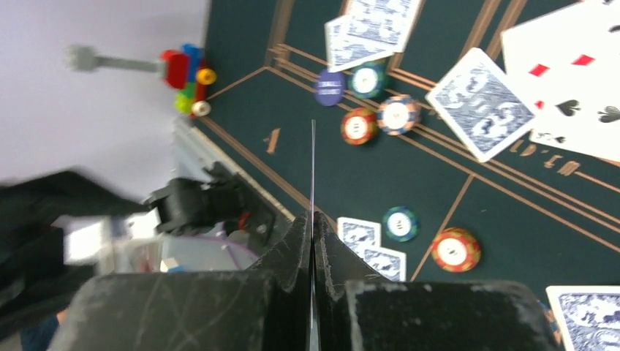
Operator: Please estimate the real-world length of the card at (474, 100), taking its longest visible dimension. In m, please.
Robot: Probably 0.089 metres.
